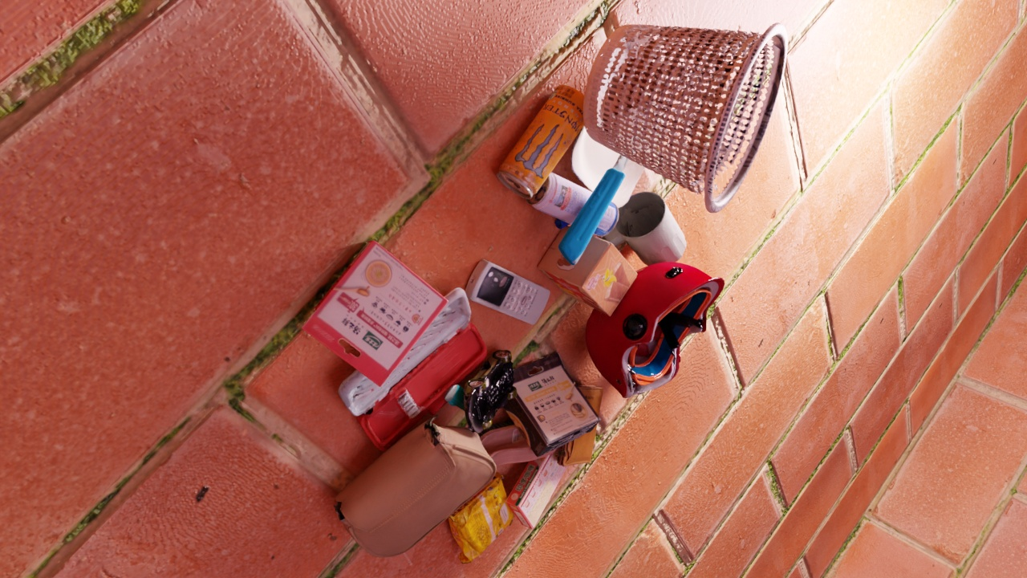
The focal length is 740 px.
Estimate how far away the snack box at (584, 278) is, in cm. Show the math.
Edges: (551, 243), (626, 292)
True size parallel to the image plane: about 13.1 cm
Size in pixels = sqrt((626 - 551)^2 + (292 - 243)^2) = 90 px
Distance = focal length * true size / size in pixels = 740 * 13.1 / 90 = 107.7 cm
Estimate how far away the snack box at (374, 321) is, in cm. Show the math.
Edges: (409, 269), (339, 357)
True size parallel to the image plane: about 12.9 cm
Size in pixels = sqrt((409 - 339)^2 + (357 - 269)^2) = 112 px
Distance = focal length * true size / size in pixels = 740 * 12.9 / 112 = 85.2 cm
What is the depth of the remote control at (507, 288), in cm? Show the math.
Edges: (470, 276), (543, 310)
True size parallel to the image plane: about 11.3 cm
Size in pixels = sqrt((543 - 470)^2 + (310 - 276)^2) = 81 px
Distance = focal length * true size / size in pixels = 740 * 11.3 / 81 = 103.2 cm
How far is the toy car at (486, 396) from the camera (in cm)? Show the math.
Edges: (511, 355), (466, 421)
True size parallel to the image plane: about 10.9 cm
Size in pixels = sqrt((511 - 466)^2 + (421 - 355)^2) = 80 px
Distance = focal length * true size / size in pixels = 740 * 10.9 / 80 = 100.8 cm
